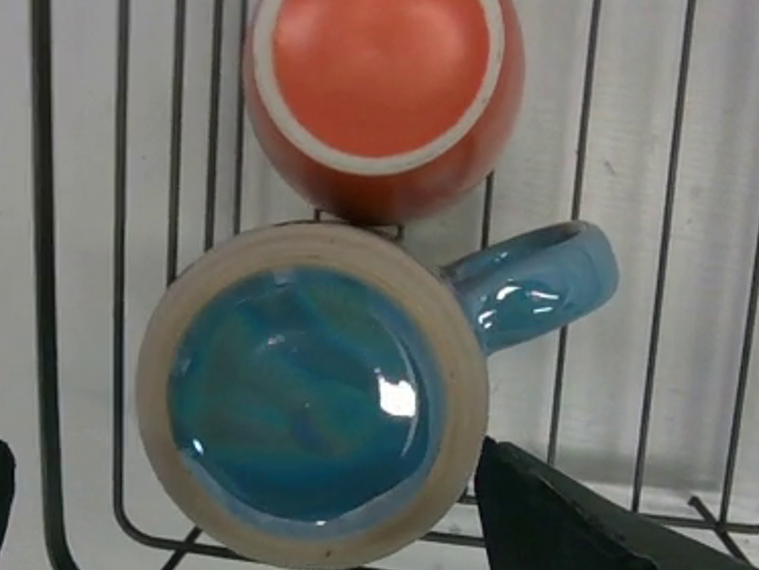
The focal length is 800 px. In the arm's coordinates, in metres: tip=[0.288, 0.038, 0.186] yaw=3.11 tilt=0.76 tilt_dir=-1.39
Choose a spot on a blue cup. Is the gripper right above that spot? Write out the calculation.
Blue cup: pixel (310, 395)
Going straight down, the gripper lands at: (275, 446)
Error right in the picture: about 0.008 m
Error up in the picture: about 0.012 m
Picture right, in the arm's axes = (cos(yaw), sin(yaw)) = (cos(3.11), sin(3.11)) = (-1.000, 0.032)
Picture up, in the arm's axes = (-sin(yaw), cos(yaw)) = (-0.032, -1.000)
Move = error right * picture right + error up * picture up = 0.008 * (-1.000, 0.032) + 0.012 * (-0.032, -1.000) = (-0.008, -0.012) m
Target = tip + move = (0.288, 0.038) + (-0.008, -0.012) = (0.280, 0.026) m
Distance to move = sqrt((-0.008)^2 + (-0.012)^2) = 0.014 m
Lined up (within 0.02 m)? 0.014 < 0.02, so yes
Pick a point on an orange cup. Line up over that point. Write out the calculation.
Orange cup: pixel (385, 41)
Going straight down, the gripper lands at: (275, 446)
Error right in the picture: about 0.022 m
Error up in the picture: about 0.092 m
Picture right, in the arm's axes = (cos(yaw), sin(yaw)) = (cos(3.11), sin(3.11)) = (-1.000, 0.032)
Picture up, in the arm's axes = (-sin(yaw), cos(yaw)) = (-0.032, -1.000)
Move = error right * picture right + error up * picture up = 0.022 * (-1.000, 0.032) + 0.092 * (-0.032, -1.000) = (-0.025, -0.091) m
Target = tip + move = (0.288, 0.038) + (-0.025, -0.091) = (0.263, -0.053) m
Distance to move = sqrt((-0.025)^2 + (-0.091)^2) = 0.094 m
Lined up already (within 0.02 m)? 0.094 >= 0.02, so no
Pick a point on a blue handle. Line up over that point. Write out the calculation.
Blue handle: pixel (544, 269)
Going straight down, the gripper lands at: (275, 446)
Error right in the picture: about 0.061 m
Error up in the picture: about 0.041 m
Picture right, in the arm's axes = (cos(yaw), sin(yaw)) = (cos(3.11), sin(3.11)) = (-1.000, 0.032)
Picture up, in the arm's axes = (-sin(yaw), cos(yaw)) = (-0.032, -1.000)
Move = error right * picture right + error up * picture up = 0.061 * (-1.000, 0.032) + 0.041 * (-0.032, -1.000) = (-0.062, -0.039) m
Target = tip + move = (0.288, 0.038) + (-0.062, -0.039) = (0.226, -0.001) m
Distance to move = sqrt((-0.062)^2 + (-0.039)^2) = 0.073 m
Lined up already (within 0.02 m)? 0.073 >= 0.02, so no
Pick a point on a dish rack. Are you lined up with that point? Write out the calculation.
Dish rack: pixel (43, 269)
Going straight down, the gripper lands at: (275, 446)
Error right in the picture: about -0.070 m
Error up in the picture: about 0.041 m
Picture right, in the arm's axes = (cos(yaw), sin(yaw)) = (cos(3.11), sin(3.11)) = (-1.000, 0.032)
Picture up, in the arm's axes = (-sin(yaw), cos(yaw)) = (-0.032, -1.000)
Move = error right * picture right + error up * picture up = -0.070 * (-1.000, 0.032) + 0.041 * (-0.032, -1.000) = (0.069, -0.043) m
Target = tip + move = (0.288, 0.038) + (0.069, -0.043) = (0.357, -0.005) m
Distance to move = sqrt(0.069^2 + (-0.043)^2) = 0.081 m
Lined up (within 0.02 m)? 0.081 >= 0.02, so no
